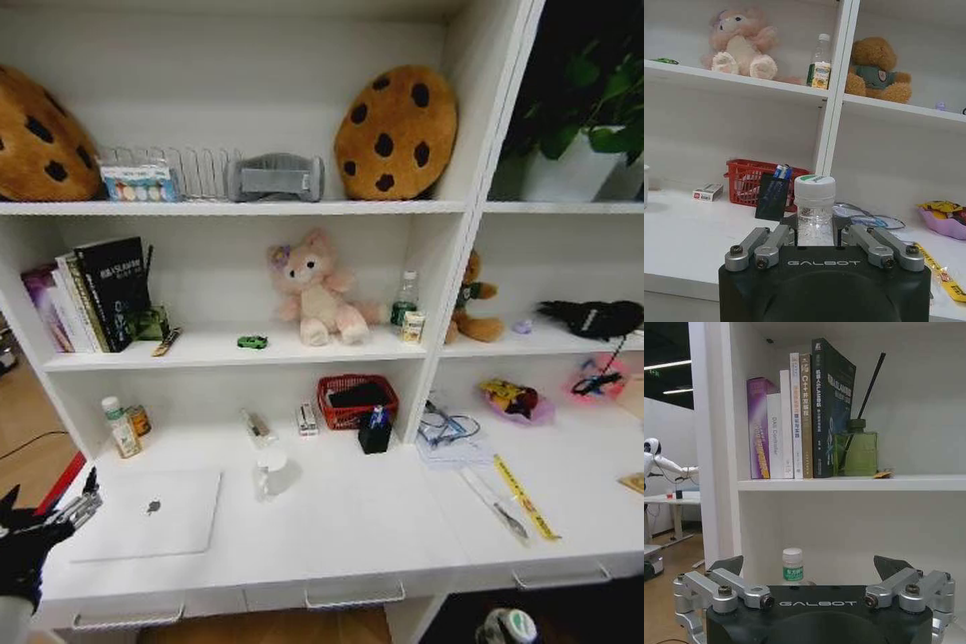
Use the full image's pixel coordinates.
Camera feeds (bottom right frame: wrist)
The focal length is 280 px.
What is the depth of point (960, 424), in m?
0.624
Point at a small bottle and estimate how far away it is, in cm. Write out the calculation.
Location: (793, 565)
Edge pixels: (792, 547), (793, 581)
Span in the image = √((793 − 792)² + (581 − 547)²) = 34 px
Physical span ≈ 6.5 cm
Depth = focal length × physical span ÷ span in the image = 280 × 6.5 ÷ 34 = 53.5 cm
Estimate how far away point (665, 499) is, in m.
3.319
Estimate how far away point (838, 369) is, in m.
0.583
